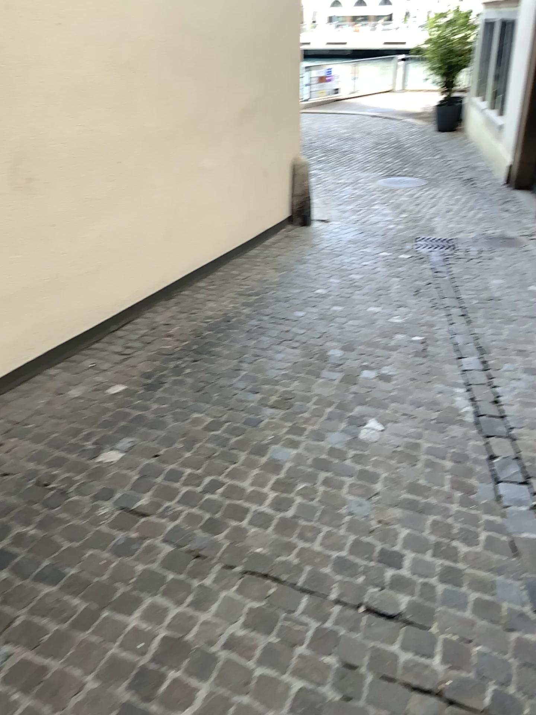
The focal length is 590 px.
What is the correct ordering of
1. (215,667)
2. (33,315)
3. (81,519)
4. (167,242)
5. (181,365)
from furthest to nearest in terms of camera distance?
(167,242)
(181,365)
(33,315)
(81,519)
(215,667)

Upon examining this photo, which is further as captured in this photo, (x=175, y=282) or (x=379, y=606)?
(x=175, y=282)

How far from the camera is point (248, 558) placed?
202 cm

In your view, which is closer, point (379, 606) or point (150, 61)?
point (379, 606)

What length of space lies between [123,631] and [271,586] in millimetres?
470

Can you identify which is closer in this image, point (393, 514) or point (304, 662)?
point (304, 662)

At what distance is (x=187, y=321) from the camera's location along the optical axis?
12.9 feet

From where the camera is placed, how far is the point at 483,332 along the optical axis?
12.9ft

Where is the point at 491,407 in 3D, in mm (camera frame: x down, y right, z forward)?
(294, 1139, 3014)

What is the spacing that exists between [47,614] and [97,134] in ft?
8.44

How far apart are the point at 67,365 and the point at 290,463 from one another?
1.49 meters

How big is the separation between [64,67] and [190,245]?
5.72 ft

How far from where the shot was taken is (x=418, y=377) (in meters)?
3.33

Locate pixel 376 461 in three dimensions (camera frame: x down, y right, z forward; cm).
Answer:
(48, 48, 257)

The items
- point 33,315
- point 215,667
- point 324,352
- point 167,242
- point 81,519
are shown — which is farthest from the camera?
point 167,242

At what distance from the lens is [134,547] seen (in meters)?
2.06

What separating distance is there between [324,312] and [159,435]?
183 cm

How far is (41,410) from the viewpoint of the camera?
2873mm

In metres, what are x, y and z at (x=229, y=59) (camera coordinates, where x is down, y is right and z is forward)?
(-2.31, -0.30, 4.71)

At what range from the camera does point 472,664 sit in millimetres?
1659

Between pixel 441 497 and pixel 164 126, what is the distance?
2992 mm

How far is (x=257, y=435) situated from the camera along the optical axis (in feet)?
8.95

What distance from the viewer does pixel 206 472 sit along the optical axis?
246 centimetres
